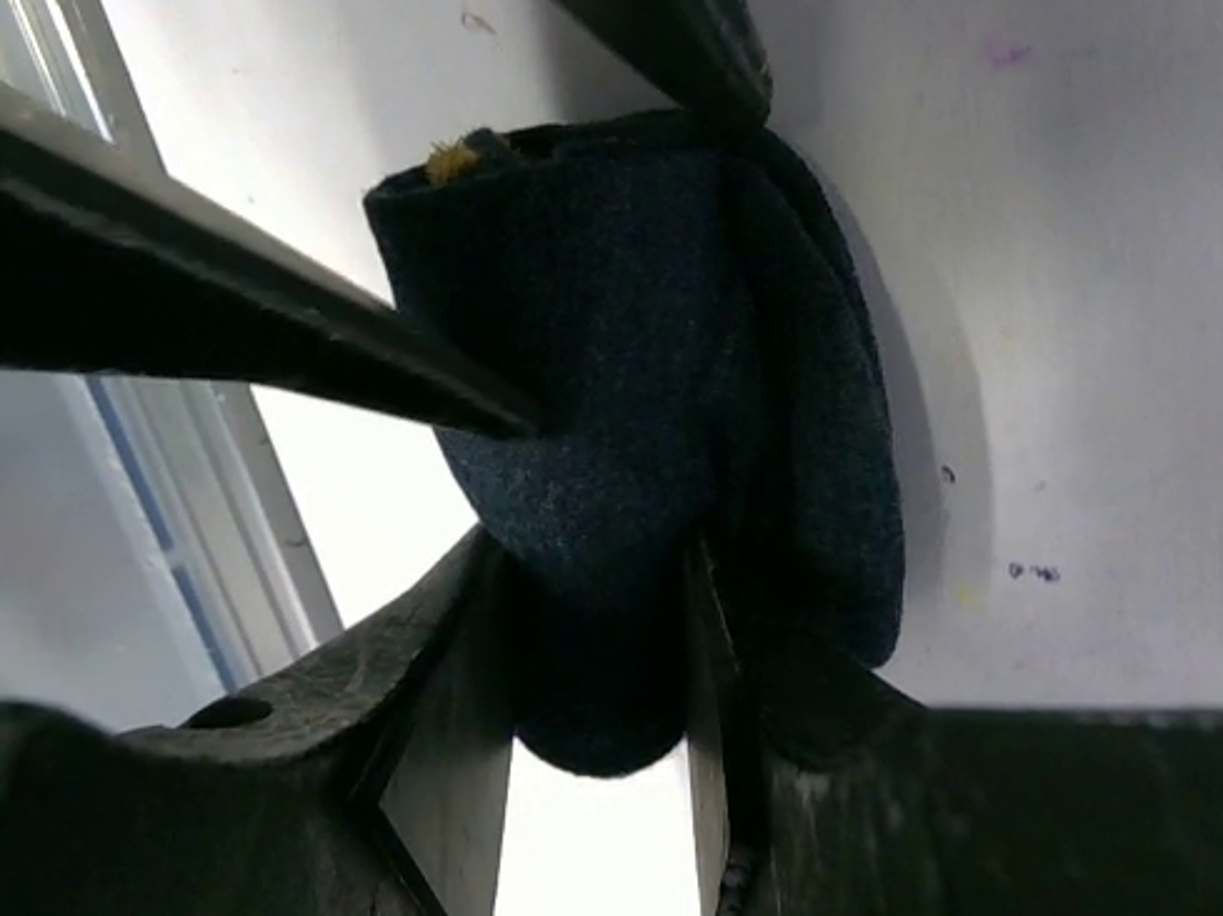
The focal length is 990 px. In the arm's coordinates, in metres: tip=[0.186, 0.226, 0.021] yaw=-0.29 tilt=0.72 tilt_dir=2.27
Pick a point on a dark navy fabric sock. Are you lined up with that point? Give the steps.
Dark navy fabric sock: at (651, 271)
Spot straight below the gripper: (661, 485)
Error right in the picture ≈ 0.014 m
Error up in the picture ≈ 0.046 m
Picture right, in the arm's axes = (cos(yaw), sin(yaw)) = (cos(-0.29), sin(-0.29)) = (0.958, -0.286)
Picture up, in the arm's axes = (-sin(yaw), cos(yaw)) = (0.286, 0.958)
Move = error right × picture right + error up × picture up = 0.014 × (0.958, -0.286) + 0.046 × (0.286, 0.958) = (0.027, 0.040) m
Goal = tip + move = (0.186, 0.226) + (0.027, 0.040) = (0.213, 0.266) m
Length of the move = √(0.027² + 0.040²) = 0.048 m
Lined up (within 0.02 m)? 0.048 ≥ 0.02, so no
